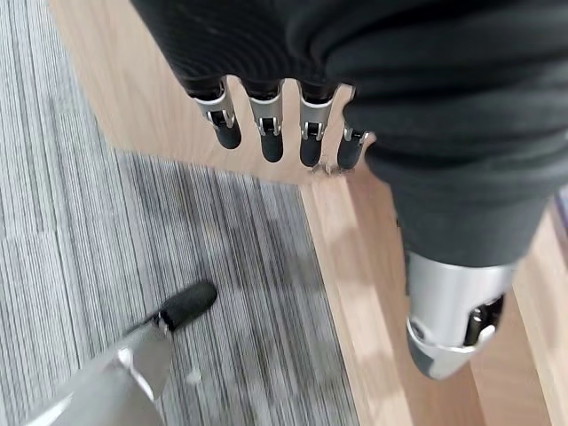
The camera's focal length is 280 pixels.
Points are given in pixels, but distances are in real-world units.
(1) How far is pixel (24,211) located from pixel (452,303)? Answer in a sentence.
Solution: The real-world distance between pixel (24,211) and pixel (452,303) is approximately 635 mm.
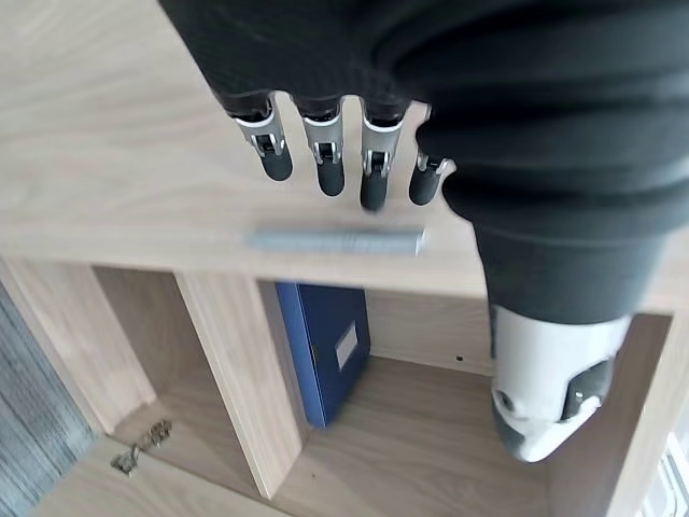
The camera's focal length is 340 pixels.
(2) How far is pixel (443,388) located from pixel (575,268)? Answer in a sentence.
Solution: The real-world distance between pixel (443,388) and pixel (575,268) is approximately 569 mm.
